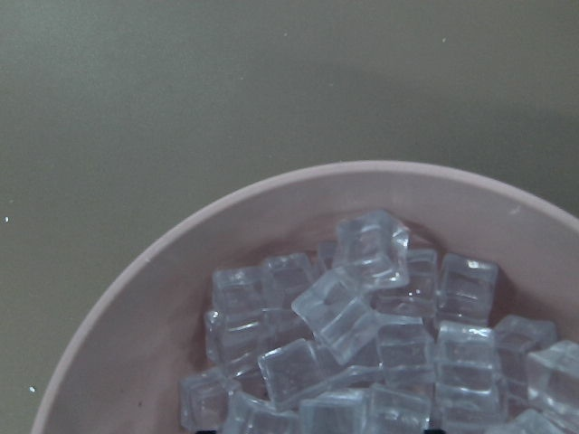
Estimate depth: point [574, 368]. Give it in millimeters. Just the number.
147

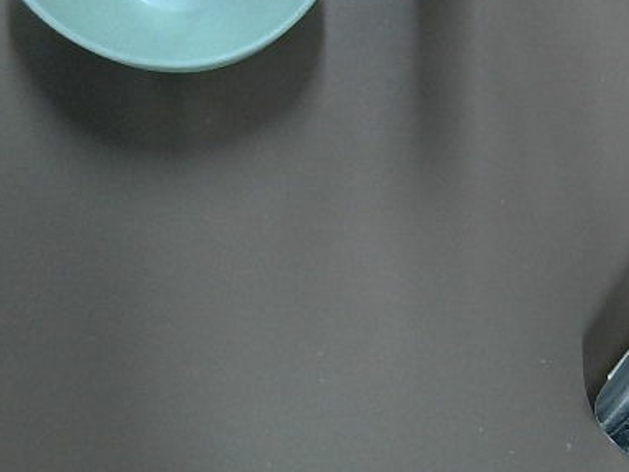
Estimate depth: point [341, 56]. Give it in millimeters. Just the number.
349

